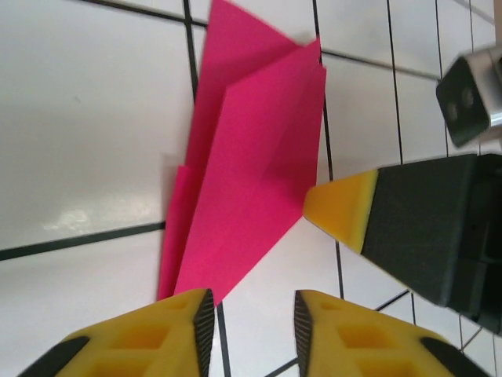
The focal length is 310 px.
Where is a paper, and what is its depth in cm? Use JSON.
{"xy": [248, 173], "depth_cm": 17.0}
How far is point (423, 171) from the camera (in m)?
0.121
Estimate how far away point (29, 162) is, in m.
0.116
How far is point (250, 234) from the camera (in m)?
0.175
